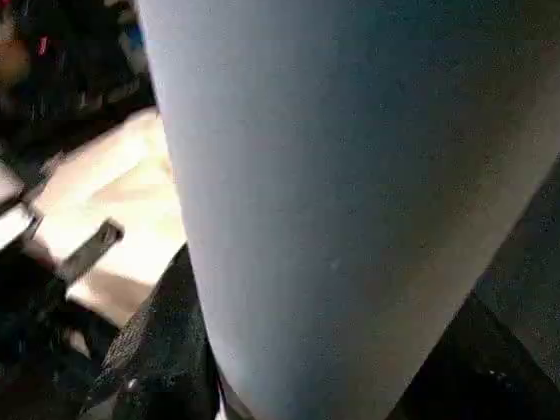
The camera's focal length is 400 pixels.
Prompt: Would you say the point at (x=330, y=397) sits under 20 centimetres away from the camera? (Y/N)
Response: Y

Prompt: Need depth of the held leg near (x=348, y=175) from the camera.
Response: ~4.3 centimetres

